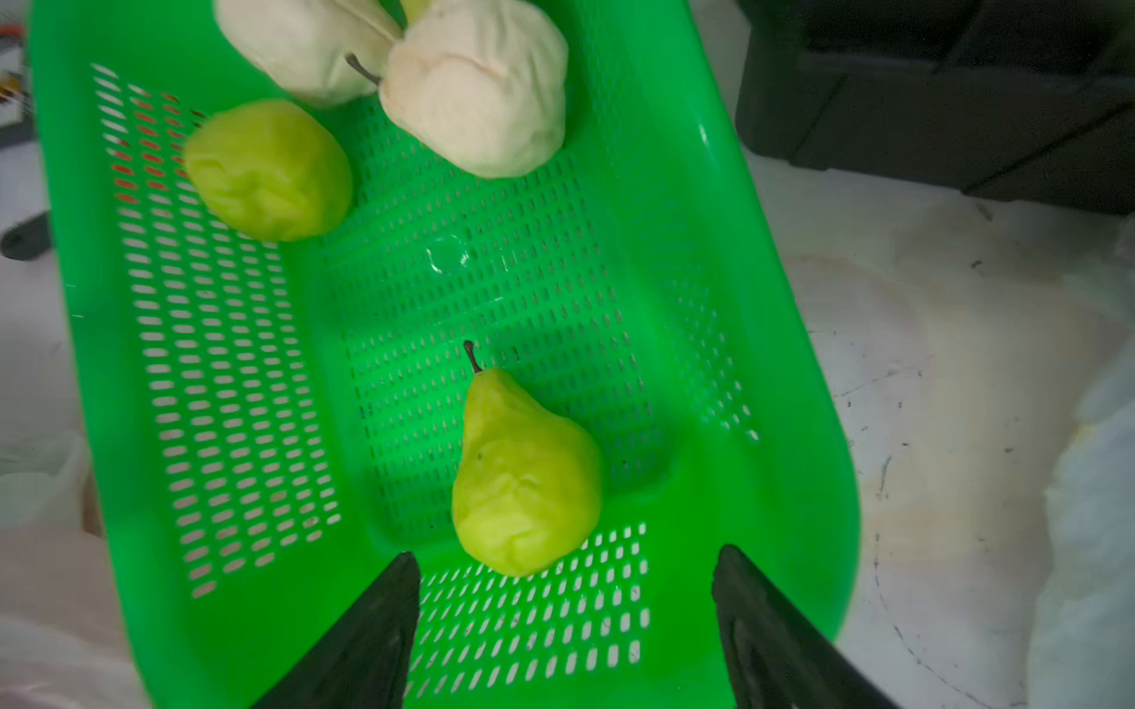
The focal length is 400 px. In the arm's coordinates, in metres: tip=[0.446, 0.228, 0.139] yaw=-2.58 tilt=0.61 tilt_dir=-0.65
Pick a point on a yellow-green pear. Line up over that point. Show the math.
Yellow-green pear: pixel (529, 474)
Where the gripper would land: (606, 495)
Error right in the image ≈ -0.027 m
Error up in the image ≈ 0.011 m
Image right, in the arm's axes = (cos(yaw), sin(yaw)) = (cos(-2.58), sin(-2.58)) = (-0.846, -0.533)
Image up, in the arm's axes = (-sin(yaw), cos(yaw)) = (0.533, -0.846)
Move = error right · image right + error up · image up = -0.027 · (-0.846, -0.533) + 0.011 · (0.533, -0.846) = (0.029, 0.005) m
Target = tip + move = (0.446, 0.228) + (0.029, 0.005) = (0.475, 0.233) m
Length of the move = √(0.029² + 0.005²) = 0.029 m
Lined up before the move (within 0.02 m)? 0.029 ≥ 0.02, so no
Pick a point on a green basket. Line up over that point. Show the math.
Green basket: pixel (273, 373)
Where the gripper would land: (606, 495)
Error right in the image ≈ -0.185 m
Error up in the image ≈ 0.049 m
Image right, in the arm's axes = (cos(yaw), sin(yaw)) = (cos(-2.58), sin(-2.58)) = (-0.846, -0.533)
Image up, in the arm's axes = (-sin(yaw), cos(yaw)) = (0.533, -0.846)
Move = error right · image right + error up · image up = -0.185 · (-0.846, -0.533) + 0.049 · (0.533, -0.846) = (0.183, 0.057) m
Target = tip + move = (0.446, 0.228) + (0.183, 0.057) = (0.629, 0.285) m
Length of the move = √(0.183² + 0.057²) = 0.192 m
Lined up before the move (within 0.02 m)? 0.192 ≥ 0.02, so no
